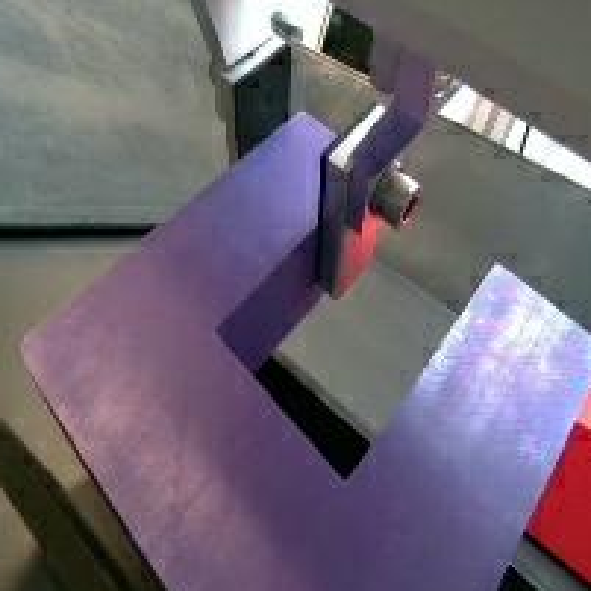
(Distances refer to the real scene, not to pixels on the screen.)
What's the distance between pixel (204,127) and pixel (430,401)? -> ~33.1cm
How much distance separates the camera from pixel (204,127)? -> ~41.4cm
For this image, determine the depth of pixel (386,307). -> ~44.2cm
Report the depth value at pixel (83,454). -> ~12.5cm
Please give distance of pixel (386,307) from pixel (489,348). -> ~29.4cm
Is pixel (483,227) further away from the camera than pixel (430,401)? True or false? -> true
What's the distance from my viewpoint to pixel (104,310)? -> ~14.9cm
